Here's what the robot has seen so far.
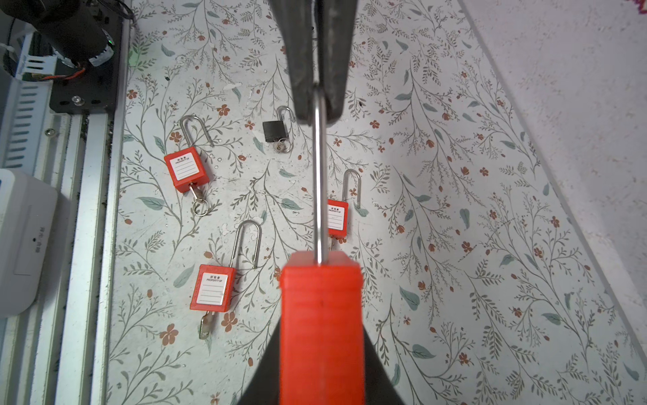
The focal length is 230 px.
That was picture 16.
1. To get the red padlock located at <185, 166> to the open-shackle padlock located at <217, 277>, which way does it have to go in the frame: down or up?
Down
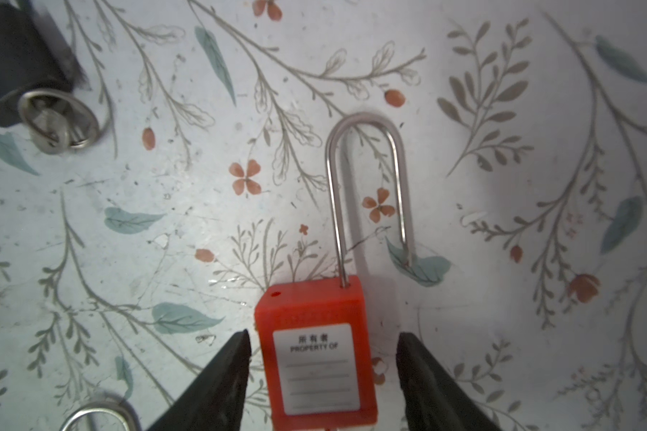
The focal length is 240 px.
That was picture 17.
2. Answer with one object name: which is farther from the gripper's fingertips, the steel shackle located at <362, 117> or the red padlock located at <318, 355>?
The steel shackle
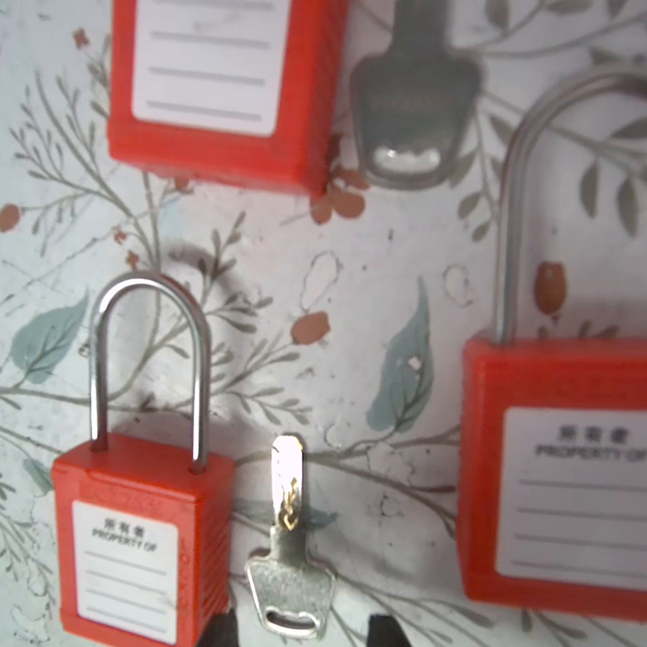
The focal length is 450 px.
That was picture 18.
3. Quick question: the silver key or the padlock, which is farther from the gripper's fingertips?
The padlock
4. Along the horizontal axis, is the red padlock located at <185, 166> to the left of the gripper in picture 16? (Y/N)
Y
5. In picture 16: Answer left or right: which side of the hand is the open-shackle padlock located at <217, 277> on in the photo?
Left
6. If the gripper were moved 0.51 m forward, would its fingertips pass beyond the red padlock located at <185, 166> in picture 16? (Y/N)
Y
